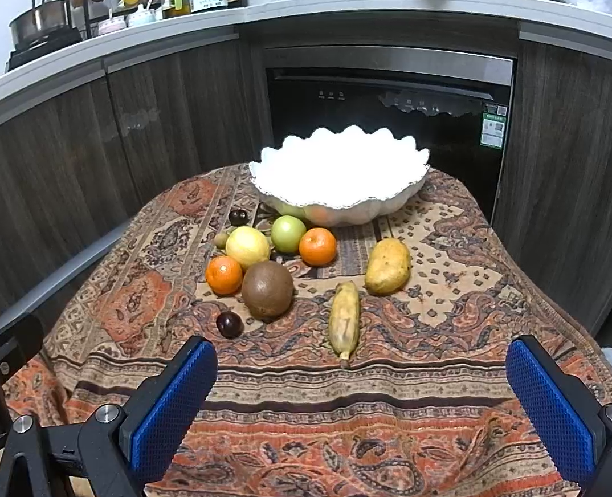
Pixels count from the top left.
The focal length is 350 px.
the surface at (x=277, y=483) vs the white scalloped bowl at (x=338, y=179), which is further away
The white scalloped bowl at (x=338, y=179).
the surface at (x=490, y=96) vs the black oven door at (x=389, y=116), which is further away
The black oven door at (x=389, y=116).
the patterned cloth at (x=412, y=390) vs the banana at (x=345, y=314), which is further away
The banana.
the surface at (x=313, y=222) vs the yellow mango at (x=387, y=266), which is further away
The surface at (x=313, y=222).
the surface at (x=138, y=23) vs the dark plum at (x=229, y=325), which is further away
The surface at (x=138, y=23).
the surface at (x=368, y=432) vs the surface at (x=592, y=119), which is further away
The surface at (x=592, y=119).
Estimate depth: the brown kiwi at (x=267, y=290).
About 36.5 cm.
